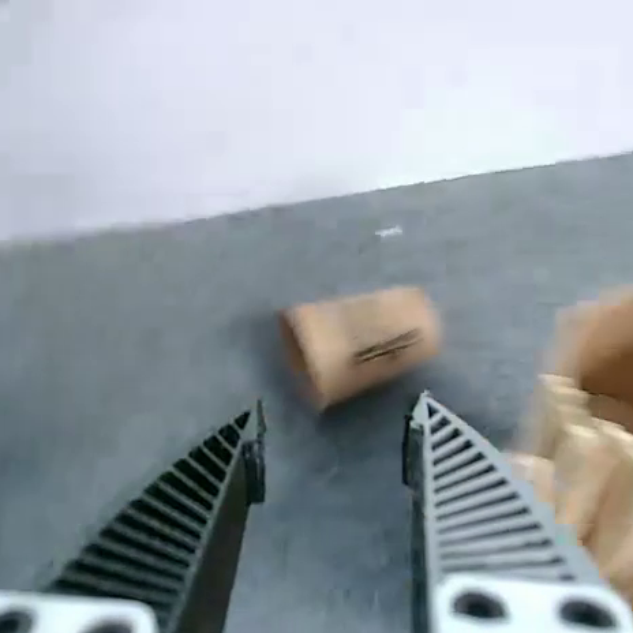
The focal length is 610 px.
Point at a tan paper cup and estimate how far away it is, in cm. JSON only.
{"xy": [349, 344], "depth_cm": 37.0}
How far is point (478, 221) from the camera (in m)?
0.48
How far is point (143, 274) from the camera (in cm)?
48.1
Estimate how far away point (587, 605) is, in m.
0.08
